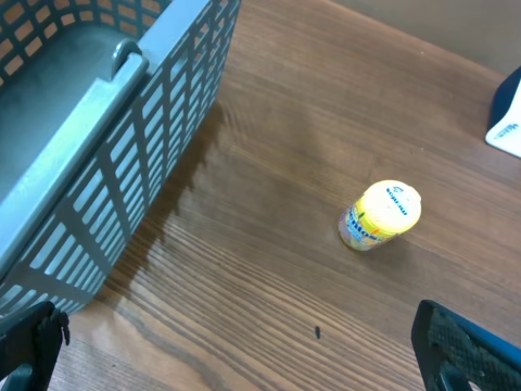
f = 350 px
Forward distance along the approach axis, fingertips to the basket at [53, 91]? Report lengths in centimetres.
38.3 cm
Is the basket further left than the gripper is? Return a boolean.
true
